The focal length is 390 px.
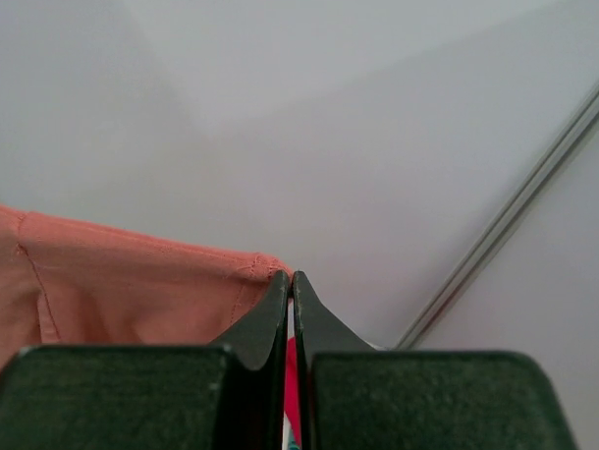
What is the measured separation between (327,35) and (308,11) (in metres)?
0.045

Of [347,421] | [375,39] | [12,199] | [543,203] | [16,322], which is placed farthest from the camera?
[12,199]

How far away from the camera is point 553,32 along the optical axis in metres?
0.552

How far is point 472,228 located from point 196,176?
0.537 meters

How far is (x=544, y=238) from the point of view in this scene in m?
0.601

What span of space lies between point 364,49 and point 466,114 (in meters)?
0.197

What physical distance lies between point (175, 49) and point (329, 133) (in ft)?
0.959

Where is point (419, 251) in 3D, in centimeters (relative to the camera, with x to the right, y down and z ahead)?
(23.9, 5.2, 76.5)

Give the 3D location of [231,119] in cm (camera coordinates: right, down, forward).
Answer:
(-12.1, -18.7, 68.3)

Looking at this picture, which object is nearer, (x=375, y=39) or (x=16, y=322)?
(x=16, y=322)

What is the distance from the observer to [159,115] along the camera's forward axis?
69.7 centimetres

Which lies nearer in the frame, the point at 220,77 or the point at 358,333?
the point at 220,77

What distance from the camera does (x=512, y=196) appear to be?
0.683m

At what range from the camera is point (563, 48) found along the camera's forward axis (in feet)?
1.839

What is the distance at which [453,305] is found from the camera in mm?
772

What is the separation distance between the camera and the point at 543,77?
583 millimetres

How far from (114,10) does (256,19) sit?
23.6 centimetres

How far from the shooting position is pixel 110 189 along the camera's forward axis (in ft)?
2.586

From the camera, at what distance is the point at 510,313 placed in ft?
1.988

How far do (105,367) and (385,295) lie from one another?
83.4cm

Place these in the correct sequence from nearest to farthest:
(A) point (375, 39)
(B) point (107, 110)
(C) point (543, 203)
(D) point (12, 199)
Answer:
1. (A) point (375, 39)
2. (C) point (543, 203)
3. (B) point (107, 110)
4. (D) point (12, 199)

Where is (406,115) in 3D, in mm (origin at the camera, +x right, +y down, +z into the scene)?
(177, -182, 640)

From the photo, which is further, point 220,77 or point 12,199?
point 12,199
